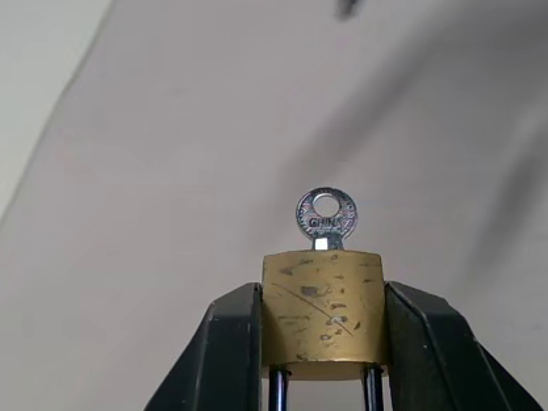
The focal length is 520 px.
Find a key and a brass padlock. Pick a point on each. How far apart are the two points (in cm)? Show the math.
Key: at (322, 217), depth ≈ 10.6 cm
Brass padlock: at (325, 318), depth ≈ 8.9 cm
Offset in the image plane ≈ 1.9 cm
Depth offset = 10.6 − 8.9 = 1.7 cm
Total distance = √(offset in the image plane² + depth offset²) = √(1.9² + 1.7²) = 2.5 cm
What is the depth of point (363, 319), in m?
0.09
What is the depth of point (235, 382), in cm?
6.7
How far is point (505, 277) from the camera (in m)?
0.18
